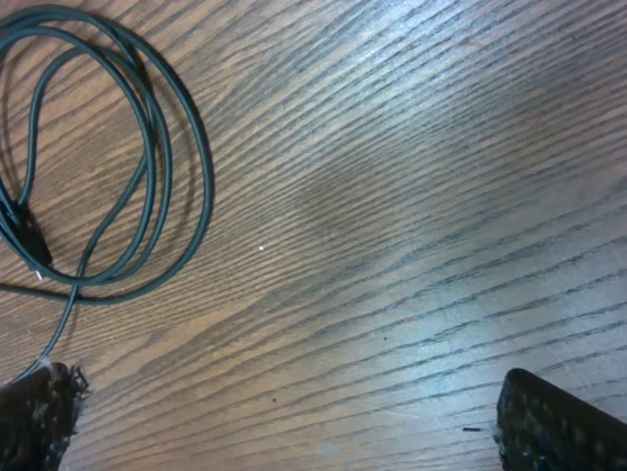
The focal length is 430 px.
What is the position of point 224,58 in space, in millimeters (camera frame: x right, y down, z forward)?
(-37, -73, 173)

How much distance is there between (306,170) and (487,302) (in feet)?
0.303

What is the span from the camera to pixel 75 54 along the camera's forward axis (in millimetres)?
191

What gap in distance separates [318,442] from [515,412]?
0.164m

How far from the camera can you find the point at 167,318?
234 millimetres

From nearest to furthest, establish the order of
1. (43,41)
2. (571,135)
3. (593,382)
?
(571,135) → (593,382) → (43,41)

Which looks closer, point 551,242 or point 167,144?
point 551,242

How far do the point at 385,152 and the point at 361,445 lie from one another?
152 mm

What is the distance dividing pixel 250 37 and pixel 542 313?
159mm

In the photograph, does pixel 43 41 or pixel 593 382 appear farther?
pixel 43 41

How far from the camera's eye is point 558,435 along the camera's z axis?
76 millimetres

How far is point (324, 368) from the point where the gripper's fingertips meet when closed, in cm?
12.2

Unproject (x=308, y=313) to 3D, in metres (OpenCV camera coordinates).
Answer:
(-0.002, 0.037, 0.204)

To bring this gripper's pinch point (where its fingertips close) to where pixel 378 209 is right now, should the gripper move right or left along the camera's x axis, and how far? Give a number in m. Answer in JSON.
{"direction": "right", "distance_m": 0.031}

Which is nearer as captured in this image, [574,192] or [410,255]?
[574,192]

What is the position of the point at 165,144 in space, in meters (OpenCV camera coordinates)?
(-0.069, -0.042, 0.192)

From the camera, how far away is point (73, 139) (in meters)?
0.212

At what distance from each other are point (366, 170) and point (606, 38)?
0.087 meters

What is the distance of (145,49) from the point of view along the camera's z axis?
0.179 metres

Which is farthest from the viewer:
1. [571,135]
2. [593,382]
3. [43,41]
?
[43,41]

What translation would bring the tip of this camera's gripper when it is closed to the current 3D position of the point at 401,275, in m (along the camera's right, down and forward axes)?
(0.042, -0.017, 0.088)

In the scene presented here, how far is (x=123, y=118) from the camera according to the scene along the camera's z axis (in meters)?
0.198

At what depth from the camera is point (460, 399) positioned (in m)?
0.194

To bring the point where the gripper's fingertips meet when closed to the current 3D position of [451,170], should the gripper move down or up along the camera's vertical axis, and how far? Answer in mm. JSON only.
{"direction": "up", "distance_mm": 59}

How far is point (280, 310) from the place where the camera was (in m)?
0.208

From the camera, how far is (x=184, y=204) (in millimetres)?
204

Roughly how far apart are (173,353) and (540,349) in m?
0.187
